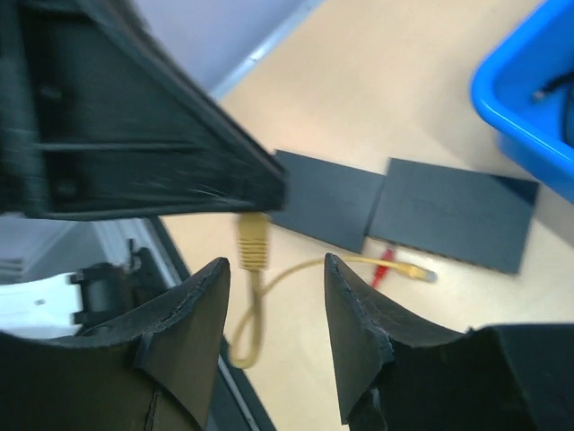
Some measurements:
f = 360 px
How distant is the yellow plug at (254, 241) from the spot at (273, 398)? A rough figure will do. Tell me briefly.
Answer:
The spot at (273, 398) and the yellow plug at (254, 241) sit about 36 centimetres from each other.
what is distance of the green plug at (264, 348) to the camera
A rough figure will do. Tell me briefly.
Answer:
I don't see the green plug anywhere in the frame.
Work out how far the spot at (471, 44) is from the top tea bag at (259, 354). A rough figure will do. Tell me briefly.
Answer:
I don't see any top tea bag in this image.
